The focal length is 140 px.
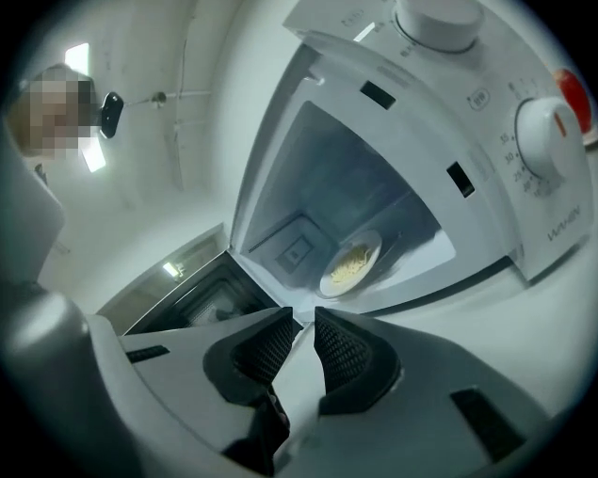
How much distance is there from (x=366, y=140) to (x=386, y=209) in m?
0.290

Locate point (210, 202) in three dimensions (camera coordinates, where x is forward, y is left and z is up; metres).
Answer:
(2.326, 1.615, 0.661)

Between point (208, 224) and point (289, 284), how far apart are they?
7.814ft

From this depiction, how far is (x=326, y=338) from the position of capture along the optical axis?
8.8 centimetres

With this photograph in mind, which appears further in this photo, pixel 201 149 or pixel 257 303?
pixel 201 149

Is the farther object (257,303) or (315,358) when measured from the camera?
(257,303)

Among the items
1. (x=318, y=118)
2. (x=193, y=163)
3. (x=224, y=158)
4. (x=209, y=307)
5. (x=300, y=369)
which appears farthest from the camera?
(x=193, y=163)

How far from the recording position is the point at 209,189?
234.8 cm

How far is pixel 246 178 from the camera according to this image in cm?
16.1

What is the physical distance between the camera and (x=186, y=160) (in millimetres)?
1784

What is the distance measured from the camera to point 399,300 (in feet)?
0.435

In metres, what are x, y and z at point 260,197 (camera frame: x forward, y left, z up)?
(0.172, 0.048, 0.052)

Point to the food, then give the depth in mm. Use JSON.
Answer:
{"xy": [348, 263], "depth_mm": 208}

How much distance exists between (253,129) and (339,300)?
1.640 m

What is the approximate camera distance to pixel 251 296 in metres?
0.271

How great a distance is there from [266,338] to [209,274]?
241 mm

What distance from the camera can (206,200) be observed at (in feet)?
7.563

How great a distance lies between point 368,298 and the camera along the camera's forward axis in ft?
0.519
